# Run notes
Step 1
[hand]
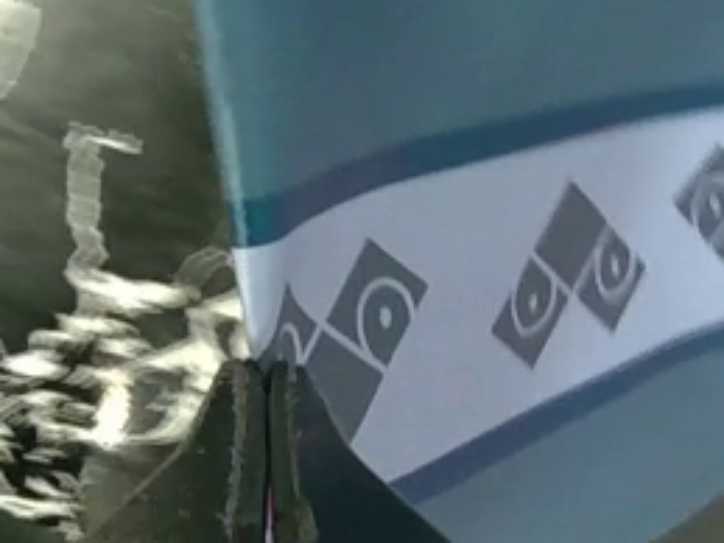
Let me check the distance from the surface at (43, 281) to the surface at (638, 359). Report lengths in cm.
14.7 centimeters

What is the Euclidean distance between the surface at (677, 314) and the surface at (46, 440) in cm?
16.8 centimeters

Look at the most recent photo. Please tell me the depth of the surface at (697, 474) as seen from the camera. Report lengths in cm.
30.6 centimeters

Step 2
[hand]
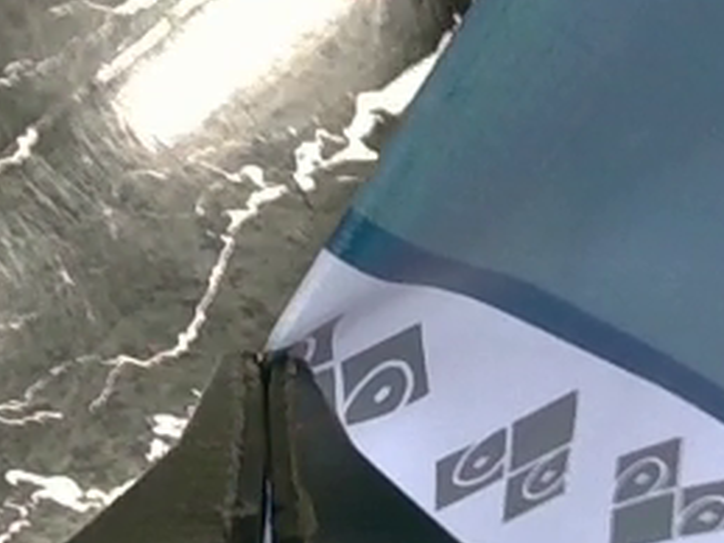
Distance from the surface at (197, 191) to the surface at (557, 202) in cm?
7.8 centimeters

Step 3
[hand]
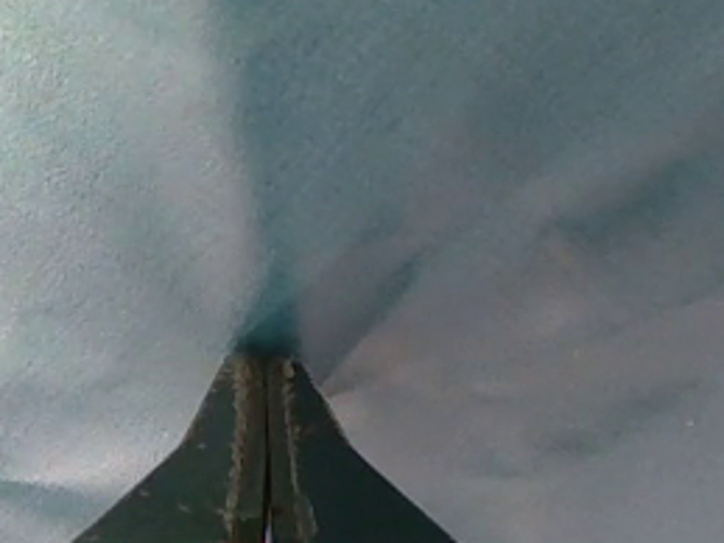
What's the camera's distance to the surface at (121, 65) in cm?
12.0 centimeters

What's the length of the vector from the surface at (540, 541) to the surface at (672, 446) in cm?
2.8 centimeters

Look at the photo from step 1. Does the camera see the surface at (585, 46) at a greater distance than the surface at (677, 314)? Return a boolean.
false

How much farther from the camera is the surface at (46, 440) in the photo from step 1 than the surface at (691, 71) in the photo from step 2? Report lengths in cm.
7.9 centimeters

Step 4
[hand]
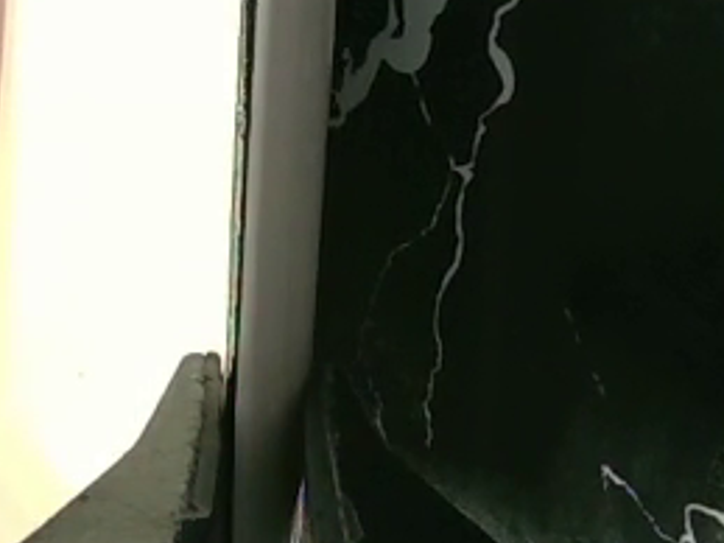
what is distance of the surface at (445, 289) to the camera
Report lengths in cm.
16.9 centimeters

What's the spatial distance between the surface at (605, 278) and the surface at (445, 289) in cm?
3.1 centimeters

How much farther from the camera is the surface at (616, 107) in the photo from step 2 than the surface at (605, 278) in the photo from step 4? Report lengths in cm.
7.7 centimeters

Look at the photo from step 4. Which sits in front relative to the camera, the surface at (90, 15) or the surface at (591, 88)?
the surface at (591, 88)

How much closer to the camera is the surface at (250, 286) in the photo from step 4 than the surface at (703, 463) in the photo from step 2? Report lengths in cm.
13.7 centimeters

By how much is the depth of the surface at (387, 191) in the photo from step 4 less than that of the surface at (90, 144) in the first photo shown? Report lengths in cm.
7.0 centimeters

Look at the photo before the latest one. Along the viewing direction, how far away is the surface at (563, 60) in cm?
12.1 centimeters

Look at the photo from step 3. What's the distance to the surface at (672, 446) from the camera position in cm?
16.2 centimeters

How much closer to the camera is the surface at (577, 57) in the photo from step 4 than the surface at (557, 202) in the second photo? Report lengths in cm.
9.5 centimeters

